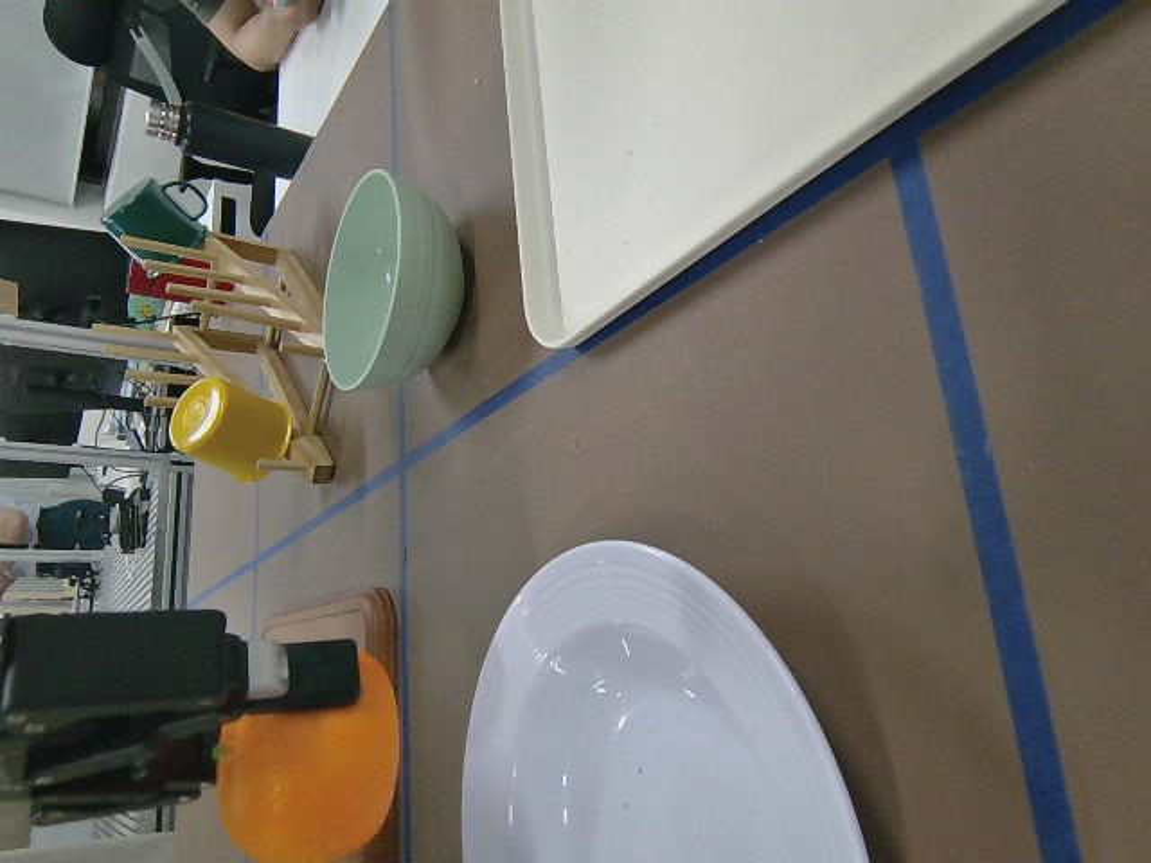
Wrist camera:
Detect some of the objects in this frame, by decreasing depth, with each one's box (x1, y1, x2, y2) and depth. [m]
black water bottle: [146, 101, 313, 178]; 1.136 m
green mug: [101, 178, 209, 264]; 0.779 m
wooden mug rack: [94, 234, 335, 484]; 0.719 m
yellow mug: [169, 378, 291, 482]; 0.654 m
wooden cutting board: [263, 588, 403, 863]; 0.557 m
light green bowl: [324, 169, 464, 390]; 0.555 m
white tray: [500, 0, 1061, 347]; 0.362 m
white plate: [462, 541, 867, 863]; 0.321 m

